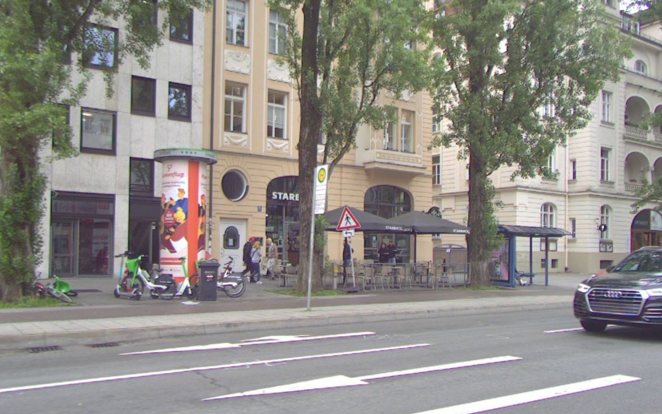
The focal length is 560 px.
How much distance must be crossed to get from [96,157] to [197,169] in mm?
7697

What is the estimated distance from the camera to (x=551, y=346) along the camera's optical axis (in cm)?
885

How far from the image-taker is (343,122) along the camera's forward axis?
60.0 feet

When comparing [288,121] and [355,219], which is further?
[288,121]

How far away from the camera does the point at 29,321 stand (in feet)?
30.9

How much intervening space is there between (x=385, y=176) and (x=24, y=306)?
880 inches

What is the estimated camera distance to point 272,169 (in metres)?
27.0

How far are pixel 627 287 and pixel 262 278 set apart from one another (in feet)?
45.4

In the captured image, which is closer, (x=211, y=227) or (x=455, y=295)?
(x=455, y=295)

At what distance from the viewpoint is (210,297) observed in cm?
1472

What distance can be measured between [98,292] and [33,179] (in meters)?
3.58

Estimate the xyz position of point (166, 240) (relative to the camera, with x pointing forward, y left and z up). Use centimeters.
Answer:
(1612, 490, -96)

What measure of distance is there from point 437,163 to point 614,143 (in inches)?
480

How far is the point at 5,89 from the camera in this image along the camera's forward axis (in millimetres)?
11934

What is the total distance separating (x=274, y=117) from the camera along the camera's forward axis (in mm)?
27803

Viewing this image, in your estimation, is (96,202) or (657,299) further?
(96,202)

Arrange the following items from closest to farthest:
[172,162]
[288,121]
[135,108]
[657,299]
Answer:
[657,299], [172,162], [135,108], [288,121]

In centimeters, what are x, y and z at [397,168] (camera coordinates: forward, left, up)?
(3130, -349, 198)

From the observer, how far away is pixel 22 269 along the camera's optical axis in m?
13.2

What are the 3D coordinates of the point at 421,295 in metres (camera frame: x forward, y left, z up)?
(17.31, -2.71, -2.59)

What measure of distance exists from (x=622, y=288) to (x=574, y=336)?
1.69m

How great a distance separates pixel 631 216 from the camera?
44.5 m

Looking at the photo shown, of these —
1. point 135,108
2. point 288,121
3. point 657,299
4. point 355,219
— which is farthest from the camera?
point 288,121
